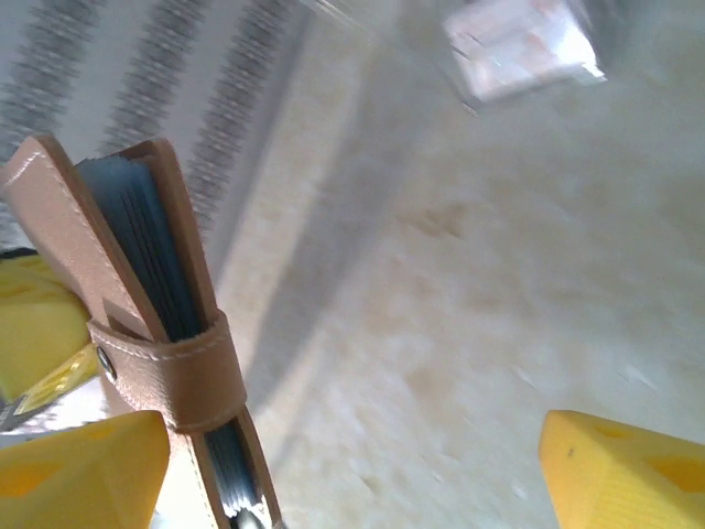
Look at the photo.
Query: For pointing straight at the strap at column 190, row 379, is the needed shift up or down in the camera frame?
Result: up
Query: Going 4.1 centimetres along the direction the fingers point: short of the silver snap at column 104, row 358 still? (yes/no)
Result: no
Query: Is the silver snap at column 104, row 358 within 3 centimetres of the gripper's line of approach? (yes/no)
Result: no
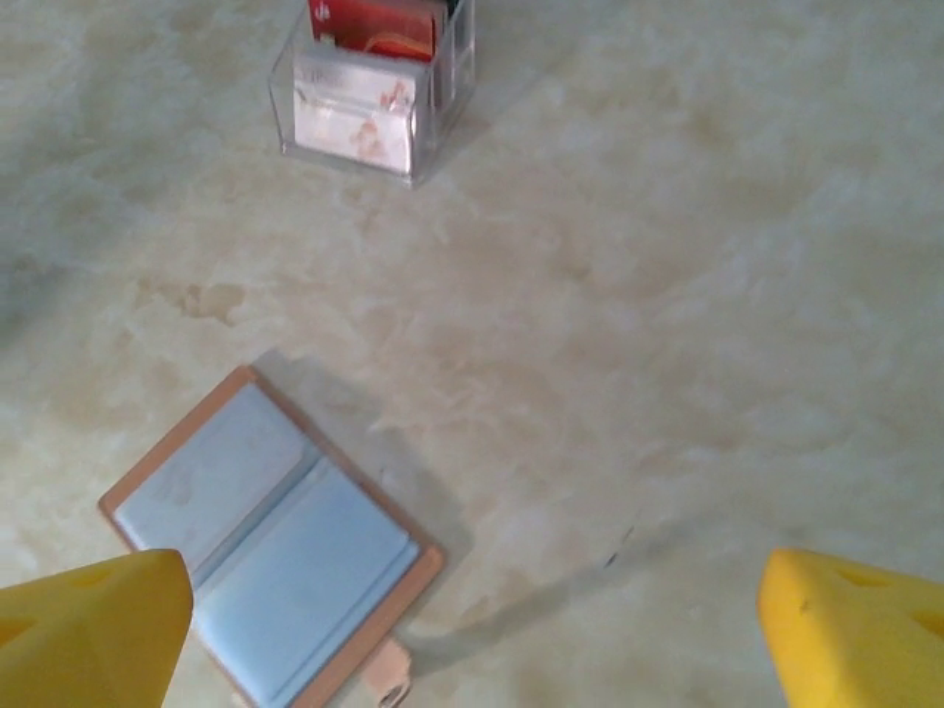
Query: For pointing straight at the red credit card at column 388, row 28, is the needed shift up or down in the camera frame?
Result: up
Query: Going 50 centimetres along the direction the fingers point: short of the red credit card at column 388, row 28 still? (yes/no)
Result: no
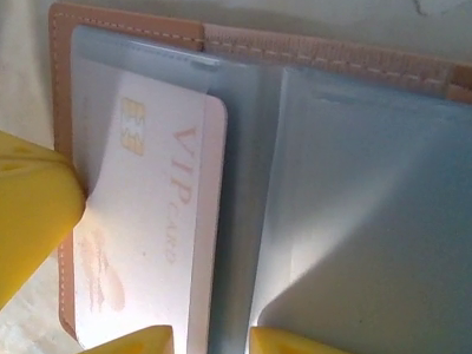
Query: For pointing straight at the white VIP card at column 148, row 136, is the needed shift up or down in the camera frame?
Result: up
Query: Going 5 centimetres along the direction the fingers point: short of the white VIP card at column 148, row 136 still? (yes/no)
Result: no
